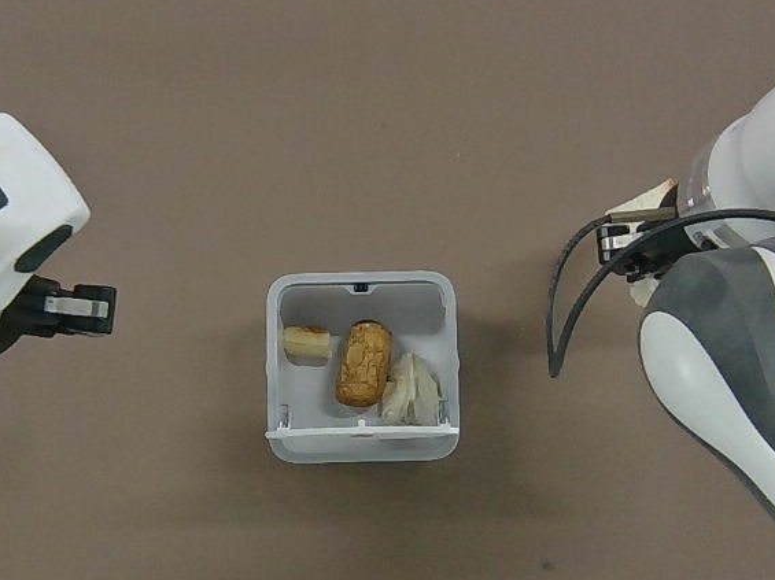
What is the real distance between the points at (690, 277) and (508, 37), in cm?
48.0
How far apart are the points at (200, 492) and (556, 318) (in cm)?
36.1
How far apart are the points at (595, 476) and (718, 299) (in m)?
0.41
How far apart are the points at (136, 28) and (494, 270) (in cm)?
40.8
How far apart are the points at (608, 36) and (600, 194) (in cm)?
15.1
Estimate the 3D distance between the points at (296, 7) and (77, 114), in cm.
23.0
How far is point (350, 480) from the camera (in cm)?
84.1
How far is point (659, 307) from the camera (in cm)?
48.5
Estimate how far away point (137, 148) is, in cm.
87.8
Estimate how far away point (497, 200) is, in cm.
87.3
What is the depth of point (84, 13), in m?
0.89
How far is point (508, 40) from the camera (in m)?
0.89
